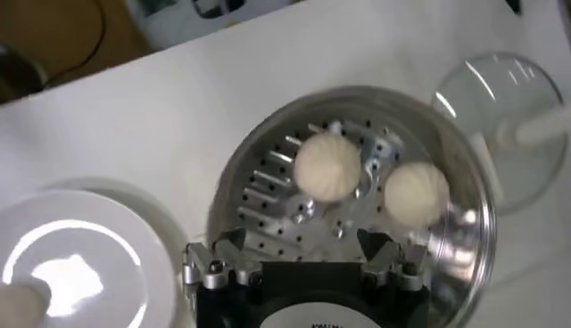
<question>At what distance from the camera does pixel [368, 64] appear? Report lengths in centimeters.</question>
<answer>Looks like 50.6 cm.</answer>
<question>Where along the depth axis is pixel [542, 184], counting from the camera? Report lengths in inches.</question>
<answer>It's 21.9 in away.</answer>
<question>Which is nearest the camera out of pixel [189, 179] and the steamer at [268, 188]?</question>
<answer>Pretty sure it's the steamer at [268, 188].</answer>
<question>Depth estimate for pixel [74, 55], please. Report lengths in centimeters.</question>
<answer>Approximately 110.7 cm.</answer>
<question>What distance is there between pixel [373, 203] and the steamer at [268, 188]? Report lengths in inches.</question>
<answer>5.2 in or so.</answer>
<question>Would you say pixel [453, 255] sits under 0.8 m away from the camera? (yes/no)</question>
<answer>Yes.</answer>
